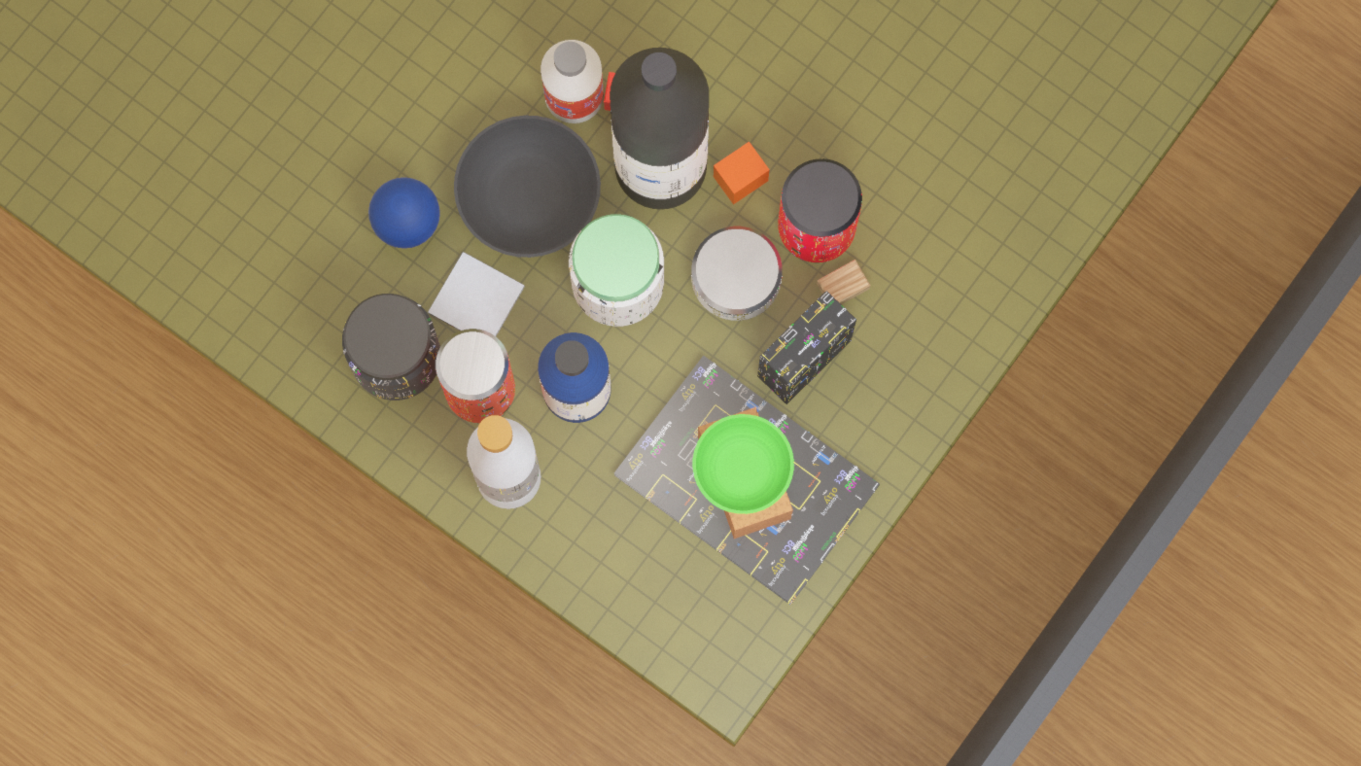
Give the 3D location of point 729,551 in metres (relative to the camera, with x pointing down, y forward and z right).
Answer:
(0.156, 2.929, 0.045)

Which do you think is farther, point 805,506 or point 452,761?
point 452,761

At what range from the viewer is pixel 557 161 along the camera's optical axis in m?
3.006

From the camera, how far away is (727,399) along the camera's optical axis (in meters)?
2.957

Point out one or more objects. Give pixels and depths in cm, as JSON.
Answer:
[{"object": "bottle", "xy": [573, 81], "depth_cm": 292.3}, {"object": "ball", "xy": [403, 213], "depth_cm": 293.6}]

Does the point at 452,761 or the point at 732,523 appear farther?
the point at 452,761

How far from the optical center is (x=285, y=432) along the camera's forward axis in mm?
3736

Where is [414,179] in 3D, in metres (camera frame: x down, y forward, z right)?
(-0.191, 2.964, -0.249)

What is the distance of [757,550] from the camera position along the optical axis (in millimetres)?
2929

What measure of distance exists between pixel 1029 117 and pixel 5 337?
53.81 inches

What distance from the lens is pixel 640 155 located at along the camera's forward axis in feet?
9.279

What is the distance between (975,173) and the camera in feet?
9.882

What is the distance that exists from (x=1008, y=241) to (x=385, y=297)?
0.594 meters

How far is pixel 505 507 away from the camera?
9.662 feet

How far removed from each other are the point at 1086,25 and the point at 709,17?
1.190ft

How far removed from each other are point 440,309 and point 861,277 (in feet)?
1.303

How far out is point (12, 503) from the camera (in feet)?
12.202

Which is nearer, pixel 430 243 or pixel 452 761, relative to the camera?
pixel 430 243
